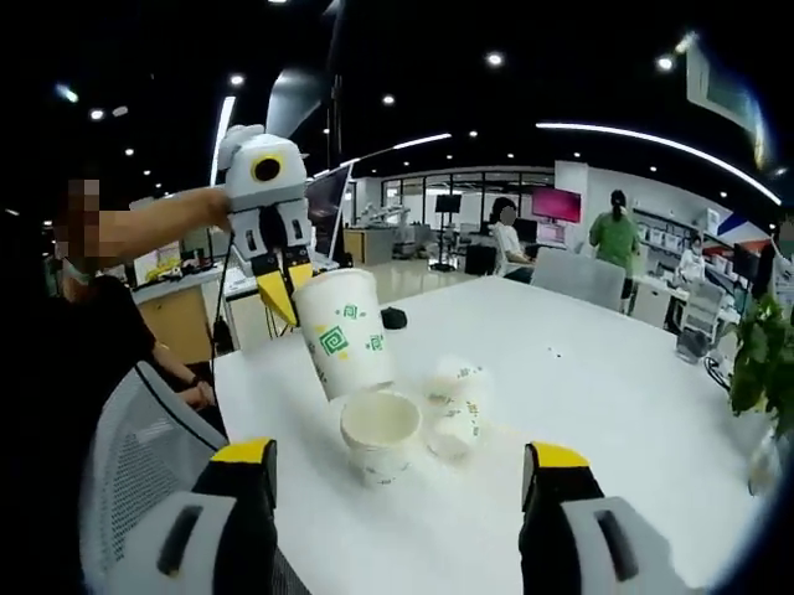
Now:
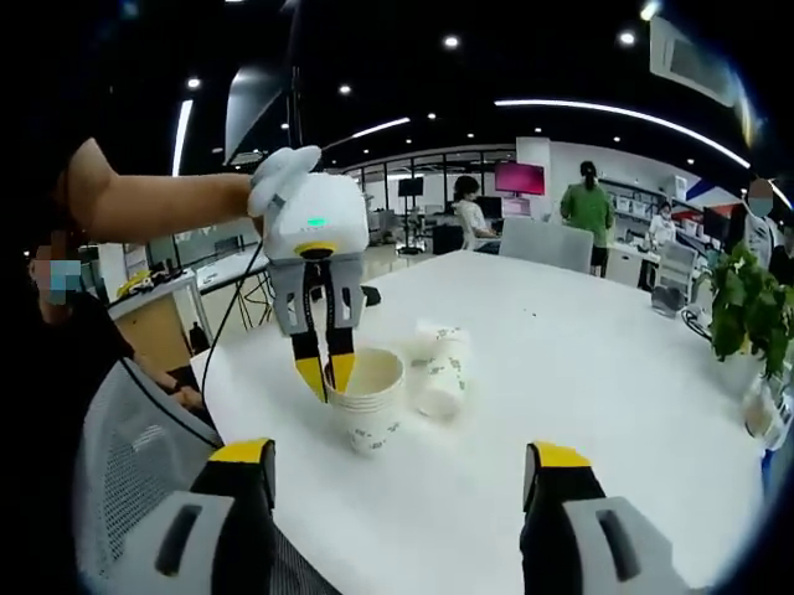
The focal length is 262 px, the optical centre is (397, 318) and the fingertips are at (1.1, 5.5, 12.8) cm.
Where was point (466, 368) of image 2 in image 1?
[483, 413]
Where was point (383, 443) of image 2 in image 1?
[393, 480]
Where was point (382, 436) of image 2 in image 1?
[392, 474]
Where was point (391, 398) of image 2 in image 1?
[403, 436]
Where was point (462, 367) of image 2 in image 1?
[478, 412]
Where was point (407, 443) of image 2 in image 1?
[416, 483]
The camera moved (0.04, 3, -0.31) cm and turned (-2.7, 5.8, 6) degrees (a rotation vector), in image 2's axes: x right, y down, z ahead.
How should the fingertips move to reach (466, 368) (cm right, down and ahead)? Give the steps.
Match in image 1: (483, 413)
Lens distortion: too large to triangulate
Estimated depth: about 30.4 cm
Right of the camera: about 8.4 cm
Down from the camera: about 6.0 cm
From the fingertips = (right, down, depth) - fingertips = (8.4, 6.0, 30.4) - (1.1, 5.5, 12.8) = (7.3, 0.5, 17.6) cm
If I closed now, would that point be between the fingertips? no
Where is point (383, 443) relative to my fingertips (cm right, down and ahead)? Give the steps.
Match in image 1: (393, 480)
Lens distortion: too large to triangulate
Estimated depth: about 24.2 cm
Right of the camera: about -1.4 cm
Down from the camera: about 12.5 cm
From the fingertips = (right, down, depth) - fingertips = (-1.4, 12.5, 24.2) - (1.1, 5.5, 12.8) = (-2.5, 7.0, 11.4) cm
If I closed now, would that point be between the fingertips? no
